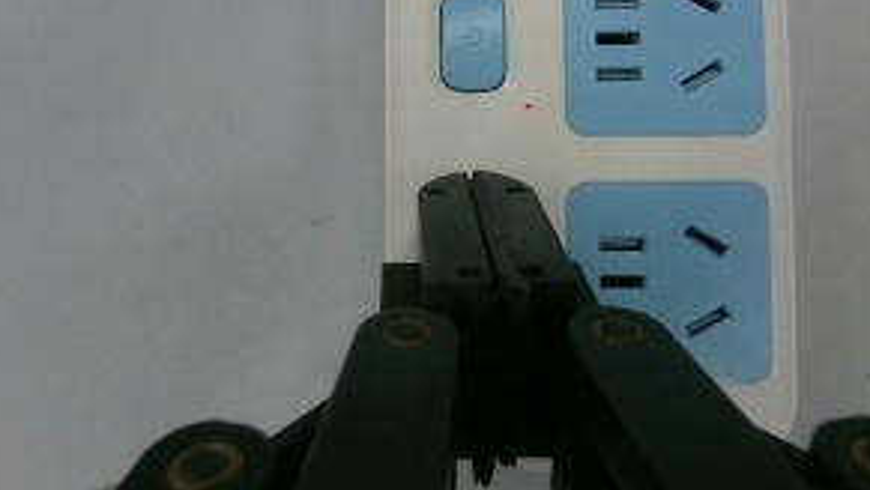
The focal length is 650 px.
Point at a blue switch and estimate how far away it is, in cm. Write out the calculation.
Location: (473, 10)
Opposite edges: (443, 40), (503, 40)
Span in the image = 503 - 443 = 60 px
Physical span: about 1.1 cm
Distance = focal length * physical span / span in the image = 650 * 1.1 / 60 = 11.9 cm
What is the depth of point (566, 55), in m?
0.116
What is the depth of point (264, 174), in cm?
14.5
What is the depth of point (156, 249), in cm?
14.5
